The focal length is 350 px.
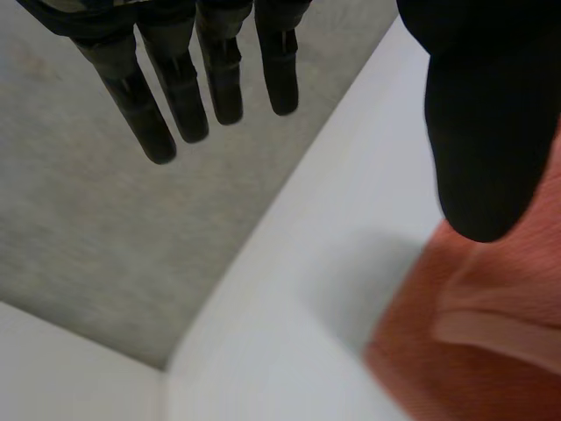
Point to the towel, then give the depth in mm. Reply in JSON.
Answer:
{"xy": [473, 352], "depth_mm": 174}

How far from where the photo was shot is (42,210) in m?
0.513

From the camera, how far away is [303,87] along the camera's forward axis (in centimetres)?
60.9

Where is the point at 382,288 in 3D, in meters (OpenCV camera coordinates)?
(0.076, 0.057, 0.257)

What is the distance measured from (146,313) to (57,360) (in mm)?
143

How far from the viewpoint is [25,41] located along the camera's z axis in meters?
0.478

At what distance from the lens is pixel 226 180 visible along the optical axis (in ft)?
1.934

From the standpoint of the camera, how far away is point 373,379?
0.217 m

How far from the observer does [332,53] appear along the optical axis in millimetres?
615

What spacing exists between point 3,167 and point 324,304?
499 millimetres

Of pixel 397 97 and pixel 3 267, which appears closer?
pixel 397 97

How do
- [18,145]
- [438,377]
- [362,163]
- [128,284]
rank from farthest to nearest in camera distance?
[128,284] > [18,145] > [362,163] > [438,377]

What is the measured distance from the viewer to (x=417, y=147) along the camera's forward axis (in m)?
0.326

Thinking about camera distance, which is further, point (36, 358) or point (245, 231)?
point (245, 231)

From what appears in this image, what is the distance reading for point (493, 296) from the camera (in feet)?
0.586

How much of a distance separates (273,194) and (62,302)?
0.383 metres

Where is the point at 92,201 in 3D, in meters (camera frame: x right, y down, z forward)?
(-0.294, -0.019, 0.532)

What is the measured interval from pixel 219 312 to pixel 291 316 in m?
0.212
